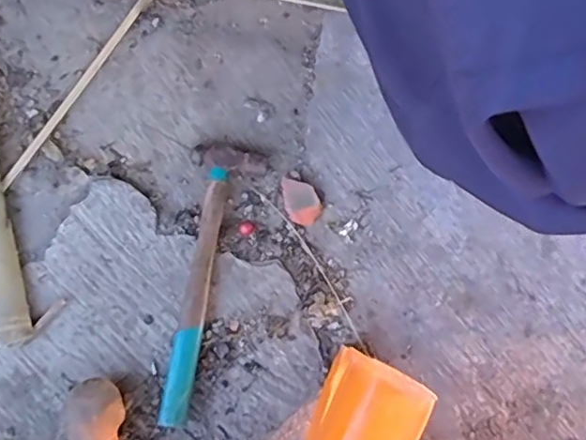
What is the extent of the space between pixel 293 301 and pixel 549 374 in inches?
9.85

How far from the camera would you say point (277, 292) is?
58.7 centimetres

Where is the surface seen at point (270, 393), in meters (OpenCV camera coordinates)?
(-0.022, 0.172, 0.564)

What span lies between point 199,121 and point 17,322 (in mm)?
279

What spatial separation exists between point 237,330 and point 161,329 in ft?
0.252

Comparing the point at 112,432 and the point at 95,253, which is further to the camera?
the point at 95,253

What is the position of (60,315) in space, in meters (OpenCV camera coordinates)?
(-0.236, 0.097, 0.570)

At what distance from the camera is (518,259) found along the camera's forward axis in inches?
22.54

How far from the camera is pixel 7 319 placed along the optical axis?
1.815 feet

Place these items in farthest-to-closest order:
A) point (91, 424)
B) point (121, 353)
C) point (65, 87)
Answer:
point (65, 87) → point (121, 353) → point (91, 424)

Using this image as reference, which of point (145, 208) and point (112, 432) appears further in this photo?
point (145, 208)

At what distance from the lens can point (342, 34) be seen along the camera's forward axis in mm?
647

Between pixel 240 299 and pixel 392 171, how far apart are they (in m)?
0.207

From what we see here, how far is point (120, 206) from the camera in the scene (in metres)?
0.591

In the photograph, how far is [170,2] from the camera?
25.90 inches

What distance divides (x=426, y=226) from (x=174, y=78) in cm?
31.6

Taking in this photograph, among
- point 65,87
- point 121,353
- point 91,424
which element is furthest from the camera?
point 65,87

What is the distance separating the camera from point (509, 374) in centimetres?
55.6

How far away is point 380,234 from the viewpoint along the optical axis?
59.8 cm

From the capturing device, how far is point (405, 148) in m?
0.608

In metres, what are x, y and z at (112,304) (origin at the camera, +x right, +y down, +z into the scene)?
(-0.184, 0.086, 0.575)

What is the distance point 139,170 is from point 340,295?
25.1cm
